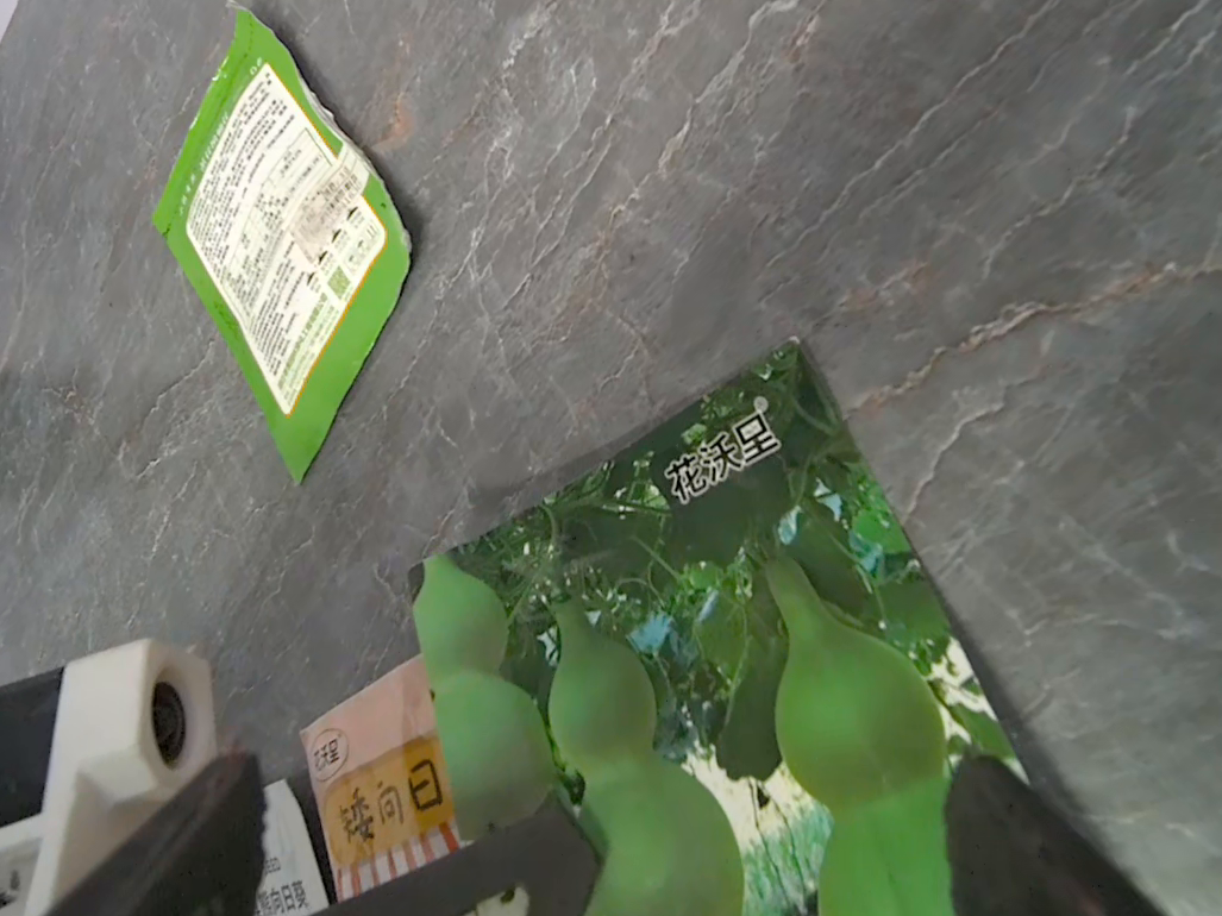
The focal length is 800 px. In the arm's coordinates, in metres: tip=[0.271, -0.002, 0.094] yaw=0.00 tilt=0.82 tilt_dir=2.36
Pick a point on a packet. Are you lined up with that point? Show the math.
Packet: at (276, 217)
Where the gripper would land if lowered vertically: (838, 660)
Error right in the image ≈ -0.207 m
Error up in the image ≈ 0.111 m
Image right, in the arm's axes = (cos(yaw), sin(yaw)) = (cos(0.00), sin(0.00)) = (1.000, 0.000)
Image up, in the arm's axes = (-sin(yaw), cos(yaw)) = (0.000, 1.000)
Move = error right × image right + error up × image up = -0.207 × (1.000, 0.000) + 0.111 × (0.000, 1.000) = (-0.207, 0.111) m
Goal = tip + move = (0.271, -0.002) + (-0.207, 0.111) = (0.064, 0.109) m
Distance to move = √((-0.207)² + 0.111²) = 0.235 m
Lined up (within 0.02 m)? 0.235 ≥ 0.02, so no
